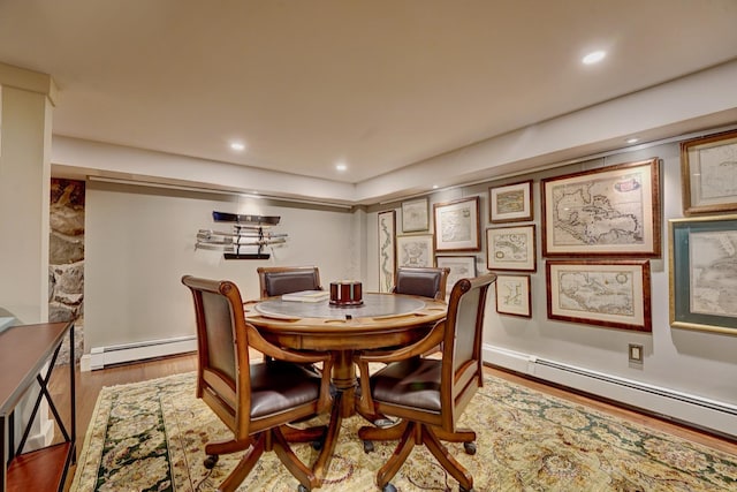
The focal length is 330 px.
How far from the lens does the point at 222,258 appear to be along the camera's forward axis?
4133 millimetres

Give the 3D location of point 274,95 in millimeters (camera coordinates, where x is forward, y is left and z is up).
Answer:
(2252, 638, 1025)

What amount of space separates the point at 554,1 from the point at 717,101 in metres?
1.34

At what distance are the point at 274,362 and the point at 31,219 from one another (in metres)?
1.60

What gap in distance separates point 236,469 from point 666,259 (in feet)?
9.91

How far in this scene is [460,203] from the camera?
3.79m

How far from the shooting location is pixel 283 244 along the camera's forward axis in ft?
15.1

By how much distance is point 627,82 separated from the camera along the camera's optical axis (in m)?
2.09

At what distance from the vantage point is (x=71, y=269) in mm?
3570

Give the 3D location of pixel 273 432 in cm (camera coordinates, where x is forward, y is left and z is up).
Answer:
(164, 47, -92)

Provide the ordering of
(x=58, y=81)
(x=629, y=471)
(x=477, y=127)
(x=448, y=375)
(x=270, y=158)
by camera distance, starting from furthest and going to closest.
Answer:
(x=270, y=158) → (x=477, y=127) → (x=58, y=81) → (x=629, y=471) → (x=448, y=375)

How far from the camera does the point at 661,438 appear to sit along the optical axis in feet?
6.68

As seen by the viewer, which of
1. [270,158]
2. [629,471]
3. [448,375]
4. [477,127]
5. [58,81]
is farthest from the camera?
[270,158]

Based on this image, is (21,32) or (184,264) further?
(184,264)

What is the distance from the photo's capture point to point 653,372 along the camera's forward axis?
241 cm

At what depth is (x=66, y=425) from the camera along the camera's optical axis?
7.30 feet

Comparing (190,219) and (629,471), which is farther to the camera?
(190,219)

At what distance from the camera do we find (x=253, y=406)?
141 centimetres

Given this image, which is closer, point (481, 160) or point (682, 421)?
point (682, 421)

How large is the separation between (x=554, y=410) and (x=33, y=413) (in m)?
3.15

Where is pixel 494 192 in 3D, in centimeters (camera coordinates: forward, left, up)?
(345, -131, 55)

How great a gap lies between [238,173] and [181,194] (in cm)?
70

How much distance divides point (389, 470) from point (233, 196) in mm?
3628
